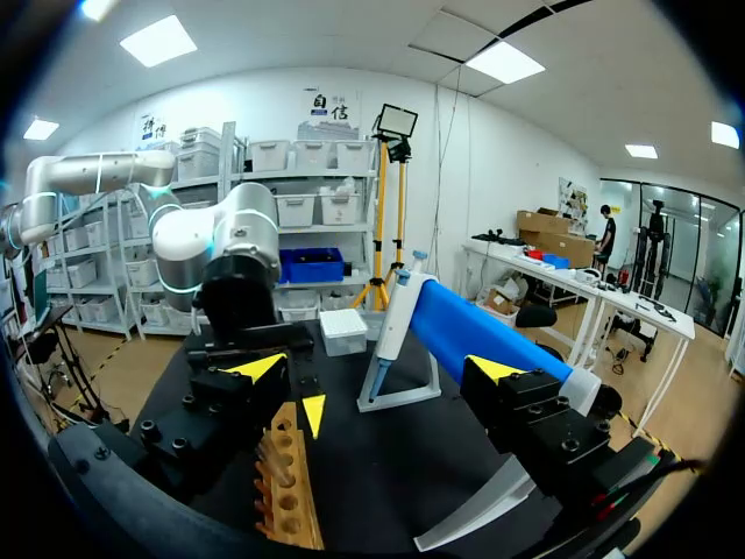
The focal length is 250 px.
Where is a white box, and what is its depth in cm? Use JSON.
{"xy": [342, 330], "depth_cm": 57.6}
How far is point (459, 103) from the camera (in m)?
2.320
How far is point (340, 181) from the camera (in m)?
2.088
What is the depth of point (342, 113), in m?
2.035
